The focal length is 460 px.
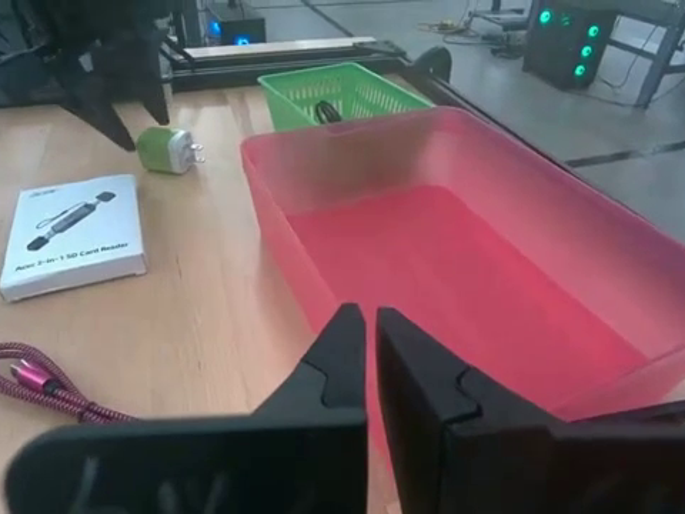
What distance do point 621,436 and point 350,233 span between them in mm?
319

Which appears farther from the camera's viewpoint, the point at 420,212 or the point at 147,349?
the point at 420,212

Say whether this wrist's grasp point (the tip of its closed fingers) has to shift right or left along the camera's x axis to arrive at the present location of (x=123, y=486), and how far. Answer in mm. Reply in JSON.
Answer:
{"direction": "left", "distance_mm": 27}

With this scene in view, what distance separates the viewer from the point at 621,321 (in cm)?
27.9

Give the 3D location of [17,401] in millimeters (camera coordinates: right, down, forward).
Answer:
(-164, 73, 232)

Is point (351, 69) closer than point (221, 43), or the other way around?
point (351, 69)

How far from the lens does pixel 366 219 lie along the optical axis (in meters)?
0.368

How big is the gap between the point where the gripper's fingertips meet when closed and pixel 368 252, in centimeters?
22.7

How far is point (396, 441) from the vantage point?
0.277 feet

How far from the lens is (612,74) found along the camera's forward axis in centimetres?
302.0

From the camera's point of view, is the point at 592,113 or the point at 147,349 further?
the point at 592,113

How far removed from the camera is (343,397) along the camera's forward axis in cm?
6.4

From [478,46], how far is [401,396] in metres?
4.287

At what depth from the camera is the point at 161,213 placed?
1.208 feet

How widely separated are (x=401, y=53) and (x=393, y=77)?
0.048 metres

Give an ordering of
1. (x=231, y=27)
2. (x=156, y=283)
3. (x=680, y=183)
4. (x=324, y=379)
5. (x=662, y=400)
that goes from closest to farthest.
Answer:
(x=324, y=379) → (x=662, y=400) → (x=156, y=283) → (x=680, y=183) → (x=231, y=27)

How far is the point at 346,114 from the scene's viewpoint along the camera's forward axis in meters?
0.508

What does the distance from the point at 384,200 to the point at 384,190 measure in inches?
0.45

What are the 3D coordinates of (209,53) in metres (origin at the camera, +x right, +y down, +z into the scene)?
(-0.193, -0.294, 0.668)

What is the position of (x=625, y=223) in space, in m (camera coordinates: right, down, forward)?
(0.165, -0.020, 0.271)

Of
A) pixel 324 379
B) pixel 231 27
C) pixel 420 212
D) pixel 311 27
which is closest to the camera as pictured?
pixel 324 379

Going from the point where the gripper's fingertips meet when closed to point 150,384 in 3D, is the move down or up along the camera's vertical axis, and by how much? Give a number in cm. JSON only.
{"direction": "down", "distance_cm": 4.9}

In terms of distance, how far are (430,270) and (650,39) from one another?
3.310 metres

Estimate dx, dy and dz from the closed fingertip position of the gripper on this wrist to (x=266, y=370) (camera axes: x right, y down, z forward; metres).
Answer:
(-0.051, 0.043, 0.143)

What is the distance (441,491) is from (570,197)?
0.282m

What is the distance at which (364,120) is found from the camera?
359 millimetres

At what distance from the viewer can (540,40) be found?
3235mm
